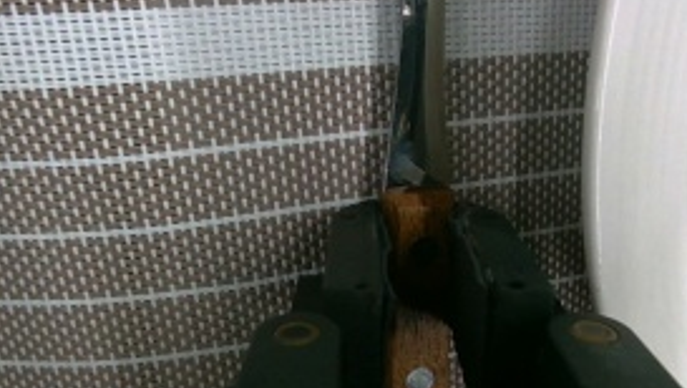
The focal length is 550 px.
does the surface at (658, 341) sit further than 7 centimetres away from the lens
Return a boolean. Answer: true
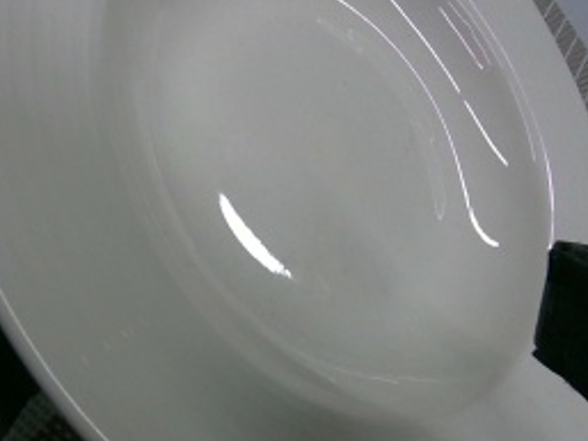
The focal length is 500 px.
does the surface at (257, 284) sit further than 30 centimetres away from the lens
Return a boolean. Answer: false
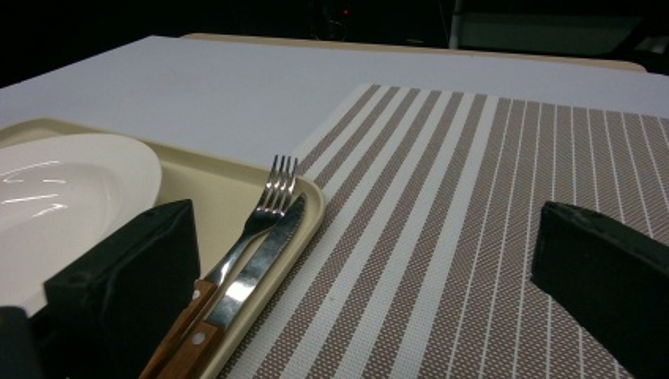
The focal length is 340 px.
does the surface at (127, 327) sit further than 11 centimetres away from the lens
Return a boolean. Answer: false
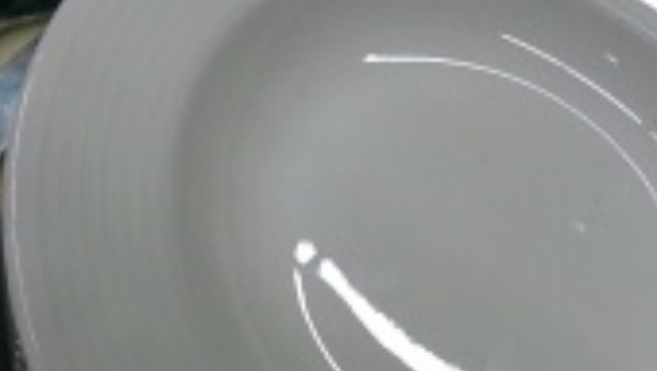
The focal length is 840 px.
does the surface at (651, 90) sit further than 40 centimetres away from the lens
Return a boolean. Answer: false
